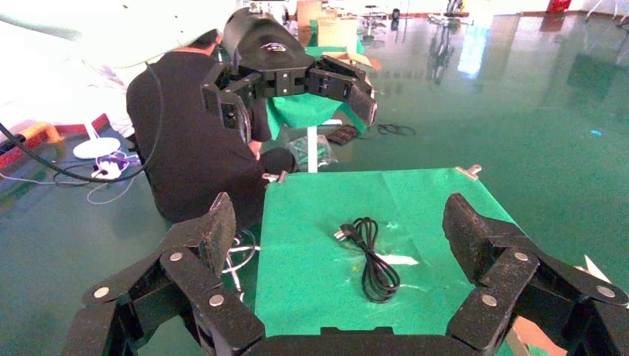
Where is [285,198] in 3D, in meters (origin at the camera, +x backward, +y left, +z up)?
(-0.866, 0.082, -0.045)

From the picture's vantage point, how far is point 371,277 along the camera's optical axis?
0.638 m

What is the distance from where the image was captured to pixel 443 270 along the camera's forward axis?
2.127 ft

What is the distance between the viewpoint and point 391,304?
1.920 ft

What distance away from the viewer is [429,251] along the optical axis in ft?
2.275

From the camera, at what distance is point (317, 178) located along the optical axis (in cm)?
94.2

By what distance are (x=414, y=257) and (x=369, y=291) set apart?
13.5cm

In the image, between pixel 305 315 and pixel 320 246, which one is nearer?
pixel 305 315

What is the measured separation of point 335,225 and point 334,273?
14.6 centimetres

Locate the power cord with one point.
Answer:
(371, 256)

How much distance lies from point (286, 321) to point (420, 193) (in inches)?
19.88

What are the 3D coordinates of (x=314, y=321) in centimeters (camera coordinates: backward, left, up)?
(-55.9, 0.4, -24.2)

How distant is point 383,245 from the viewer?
0.714 m

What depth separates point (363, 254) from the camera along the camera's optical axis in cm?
68.9

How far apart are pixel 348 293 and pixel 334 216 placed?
23.0 cm

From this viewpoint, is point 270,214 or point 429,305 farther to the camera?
point 270,214

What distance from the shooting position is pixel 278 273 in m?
0.652
